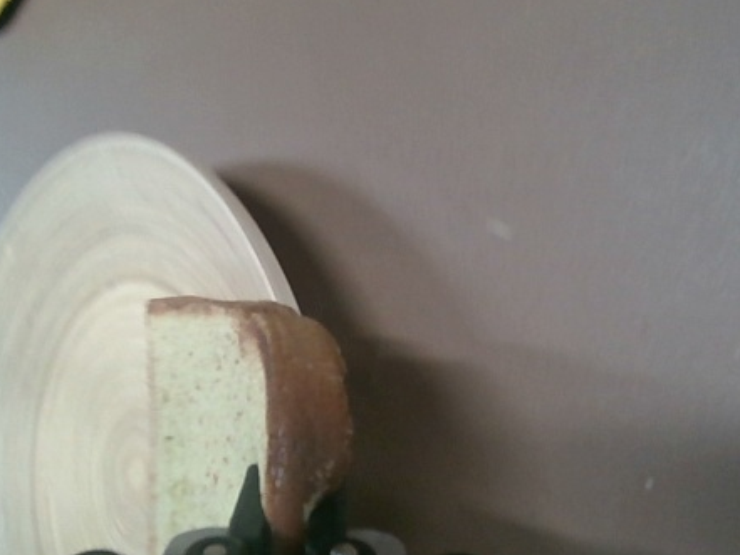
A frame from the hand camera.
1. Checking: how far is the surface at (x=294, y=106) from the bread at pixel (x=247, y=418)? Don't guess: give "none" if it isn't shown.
13 centimetres.
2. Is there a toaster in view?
Nope.
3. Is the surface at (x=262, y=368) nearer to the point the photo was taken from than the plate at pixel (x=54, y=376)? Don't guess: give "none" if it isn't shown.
Yep.
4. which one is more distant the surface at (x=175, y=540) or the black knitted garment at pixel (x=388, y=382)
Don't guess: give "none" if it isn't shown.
none
